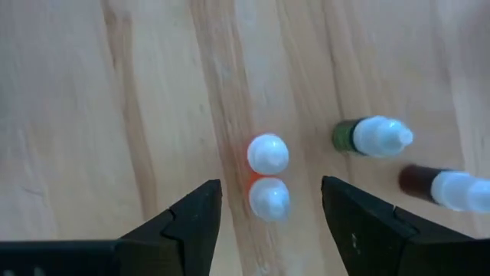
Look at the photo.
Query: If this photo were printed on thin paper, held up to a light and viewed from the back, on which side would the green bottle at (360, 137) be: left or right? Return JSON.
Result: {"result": "left"}
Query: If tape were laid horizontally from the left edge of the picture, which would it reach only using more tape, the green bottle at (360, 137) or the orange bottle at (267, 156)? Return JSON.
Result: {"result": "the green bottle"}
